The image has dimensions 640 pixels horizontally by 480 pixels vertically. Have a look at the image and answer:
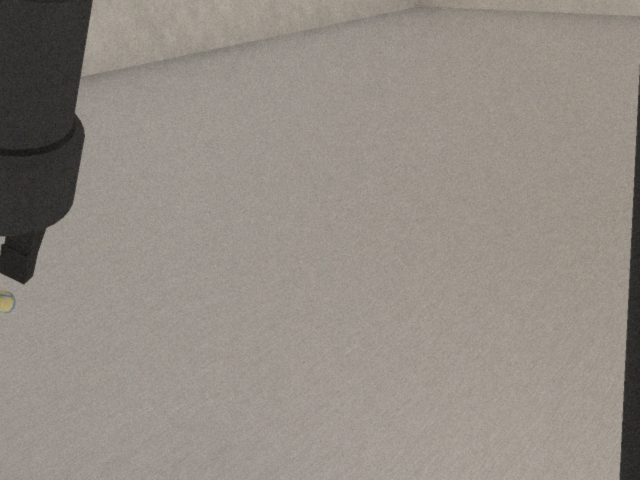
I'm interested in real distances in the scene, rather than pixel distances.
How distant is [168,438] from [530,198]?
0.730m

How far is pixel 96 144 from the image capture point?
5.002 feet

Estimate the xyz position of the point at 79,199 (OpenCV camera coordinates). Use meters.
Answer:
(-0.397, -0.067, 1.220)

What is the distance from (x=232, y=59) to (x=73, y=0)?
217.8 cm

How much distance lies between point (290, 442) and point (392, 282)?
319mm

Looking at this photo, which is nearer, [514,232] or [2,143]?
[2,143]

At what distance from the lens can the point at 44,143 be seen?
0.342 meters

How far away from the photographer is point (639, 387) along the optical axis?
4.77 inches

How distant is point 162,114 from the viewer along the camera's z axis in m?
1.747

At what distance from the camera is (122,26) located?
2299 mm

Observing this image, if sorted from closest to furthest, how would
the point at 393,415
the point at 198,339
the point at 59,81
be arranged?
the point at 59,81 < the point at 393,415 < the point at 198,339

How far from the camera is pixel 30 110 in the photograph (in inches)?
12.76

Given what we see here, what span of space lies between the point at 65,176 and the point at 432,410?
427mm

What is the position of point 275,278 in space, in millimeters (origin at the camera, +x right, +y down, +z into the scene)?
(-56, 48, 928)

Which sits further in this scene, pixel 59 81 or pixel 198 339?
pixel 198 339

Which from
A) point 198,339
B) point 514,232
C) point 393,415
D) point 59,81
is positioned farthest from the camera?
point 514,232

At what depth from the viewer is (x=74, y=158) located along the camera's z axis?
0.359 m

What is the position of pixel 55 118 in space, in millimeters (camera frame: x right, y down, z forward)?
(-121, -55, 337)

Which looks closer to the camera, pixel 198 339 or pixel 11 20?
pixel 11 20

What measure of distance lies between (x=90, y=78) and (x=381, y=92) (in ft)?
2.939

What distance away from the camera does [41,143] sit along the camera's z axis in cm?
34.0

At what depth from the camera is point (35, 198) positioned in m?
0.351

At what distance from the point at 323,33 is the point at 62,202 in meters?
2.655
